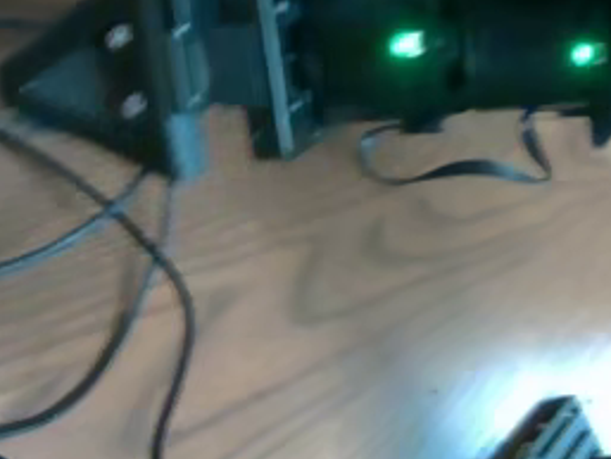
In this image, the spot at (369, 203) is behind the spot at (212, 281) by roughly 11.9 cm.
From the camera's viewpoint, the closer of the spot at (150, 3) and the spot at (381, 250) is the spot at (150, 3).
From where the picture was taken, the spot at (547, 246) is about 73.5 cm away.
The depth of the spot at (400, 101) is 26.0 cm.
Going straight from the spot at (150, 3) to the spot at (547, 246) covers 58.3 cm.
Measured from the camera, the spot at (445, 86) is 25.2 cm away.
